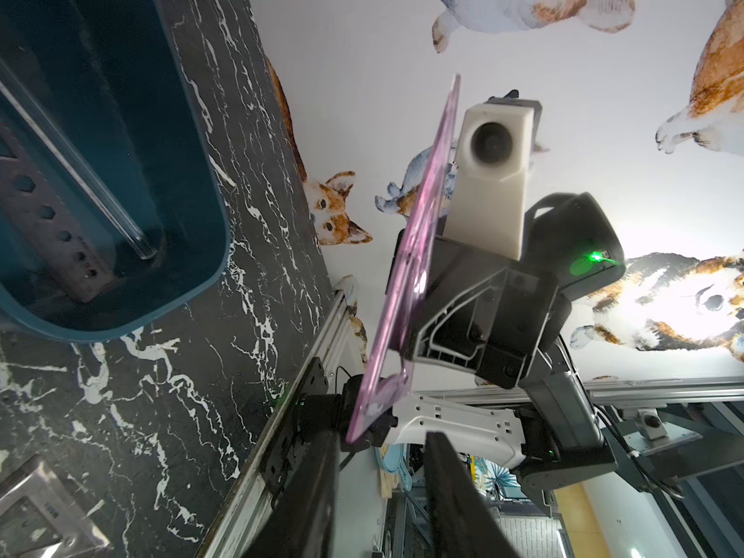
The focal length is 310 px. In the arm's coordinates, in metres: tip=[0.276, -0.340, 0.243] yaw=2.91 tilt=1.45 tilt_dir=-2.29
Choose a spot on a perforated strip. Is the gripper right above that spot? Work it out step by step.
Perforated strip: at (21, 184)
Going straight down, the gripper lands: left of the picture
Offset right in the picture ≈ -0.035 m (measured in the arm's xy plane; from this camera angle, the point appears right of the landing spot)
Offset up in the picture ≈ 0.140 m
Picture right, in the arm's axes = (cos(yaw), sin(yaw)) = (cos(2.91), sin(2.91)) = (-0.973, 0.230)
Picture up, in the arm's axes = (-sin(yaw), cos(yaw)) = (-0.230, -0.973)
Move = offset right × picture right + offset up × picture up = -0.035 × (-0.973, 0.230) + 0.140 × (-0.230, -0.973) = (0.002, -0.144) m
New position = tip + move = (0.276, -0.340) + (0.002, -0.144) = (0.278, -0.484) m
Length of the move = √(0.002² + (-0.144)²) = 0.144 m
Lined up (within 0.02 m)? 0.144 ≥ 0.02, so no
